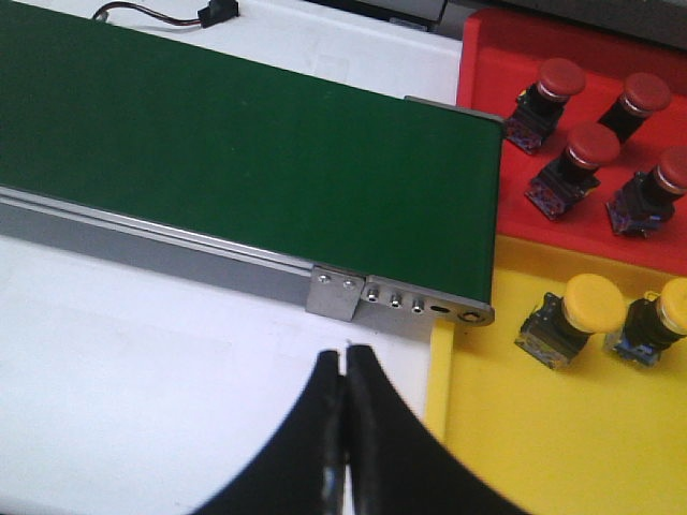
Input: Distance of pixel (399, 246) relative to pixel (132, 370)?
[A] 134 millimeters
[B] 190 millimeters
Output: B
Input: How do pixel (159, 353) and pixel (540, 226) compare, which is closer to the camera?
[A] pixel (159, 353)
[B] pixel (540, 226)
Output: A
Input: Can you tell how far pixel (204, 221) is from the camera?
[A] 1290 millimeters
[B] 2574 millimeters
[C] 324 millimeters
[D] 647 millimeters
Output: C
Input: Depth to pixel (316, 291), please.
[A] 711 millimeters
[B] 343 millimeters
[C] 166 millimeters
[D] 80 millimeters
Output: B
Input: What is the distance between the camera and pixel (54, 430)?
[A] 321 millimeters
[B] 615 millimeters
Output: A
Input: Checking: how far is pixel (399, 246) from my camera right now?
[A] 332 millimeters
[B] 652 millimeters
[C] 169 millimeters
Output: A
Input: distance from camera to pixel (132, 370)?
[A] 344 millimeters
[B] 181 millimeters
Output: A
